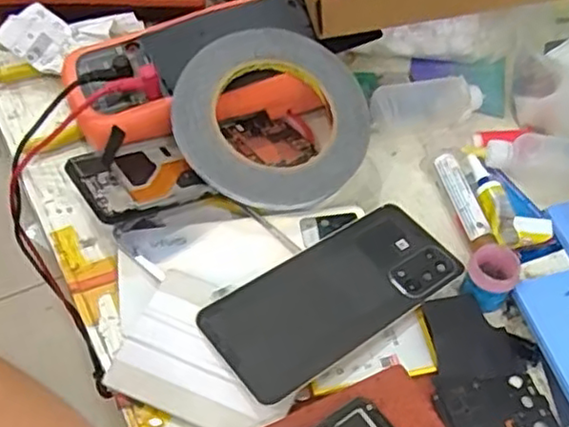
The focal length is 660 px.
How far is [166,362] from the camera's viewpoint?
0.363 metres

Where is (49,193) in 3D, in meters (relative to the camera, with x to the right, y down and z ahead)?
(-0.154, -0.012, 0.453)

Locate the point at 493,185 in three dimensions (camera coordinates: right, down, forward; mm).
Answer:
(145, -20, 450)

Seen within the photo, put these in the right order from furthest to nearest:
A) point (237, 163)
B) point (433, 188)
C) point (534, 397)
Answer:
point (433, 188)
point (237, 163)
point (534, 397)

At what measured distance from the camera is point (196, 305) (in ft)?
1.238

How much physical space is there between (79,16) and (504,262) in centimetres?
37.9

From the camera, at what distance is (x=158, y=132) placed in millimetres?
454

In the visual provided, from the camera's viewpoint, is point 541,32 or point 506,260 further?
point 541,32

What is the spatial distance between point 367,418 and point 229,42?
26.5 cm

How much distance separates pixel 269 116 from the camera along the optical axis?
0.491 m

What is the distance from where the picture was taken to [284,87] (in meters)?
0.473

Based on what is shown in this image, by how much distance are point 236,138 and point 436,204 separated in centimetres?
14.6

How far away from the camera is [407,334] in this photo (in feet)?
1.228

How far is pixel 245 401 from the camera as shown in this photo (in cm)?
34.8

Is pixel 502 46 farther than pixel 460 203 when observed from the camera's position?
Yes

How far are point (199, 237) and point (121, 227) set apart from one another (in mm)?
47

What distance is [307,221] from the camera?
42.5 cm

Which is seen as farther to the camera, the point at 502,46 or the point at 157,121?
the point at 502,46

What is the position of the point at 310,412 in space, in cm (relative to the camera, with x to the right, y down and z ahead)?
(1.3, 9.9, 32.4)

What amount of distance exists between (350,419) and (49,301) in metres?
1.106

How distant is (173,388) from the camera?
1.167 feet

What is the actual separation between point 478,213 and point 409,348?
0.112 meters

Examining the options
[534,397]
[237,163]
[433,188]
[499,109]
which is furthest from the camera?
[499,109]
